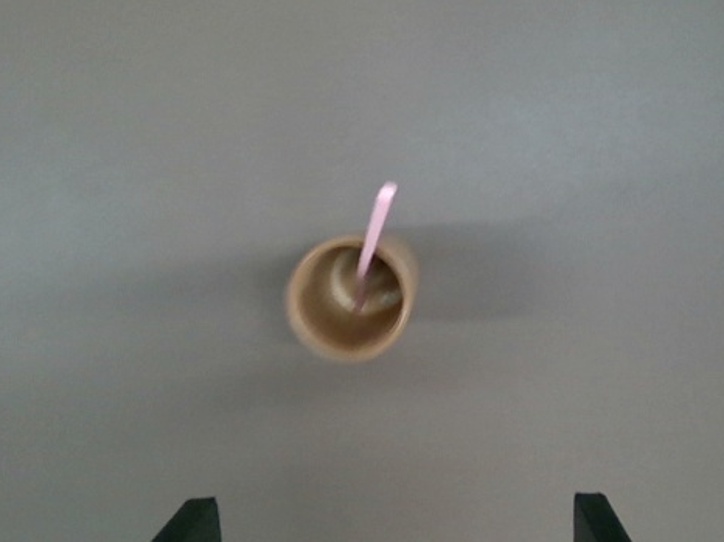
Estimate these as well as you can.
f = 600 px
The true width of the orange-brown cup at [337, 331] is 3.3 inches.
The orange-brown cup at [337, 331] appears at a camera distance of 17.7 inches.
